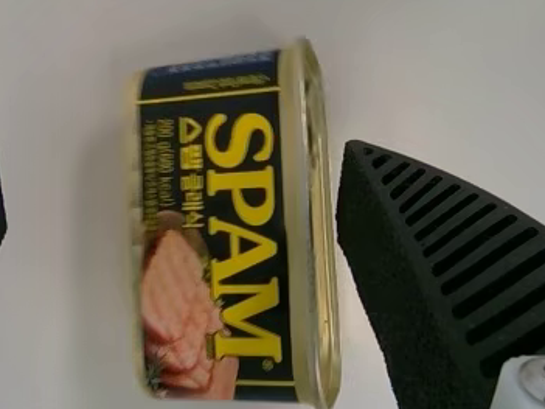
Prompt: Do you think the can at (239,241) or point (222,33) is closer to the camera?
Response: can at (239,241)

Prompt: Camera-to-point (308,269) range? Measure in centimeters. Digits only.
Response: 16

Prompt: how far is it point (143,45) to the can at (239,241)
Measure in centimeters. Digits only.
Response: 11

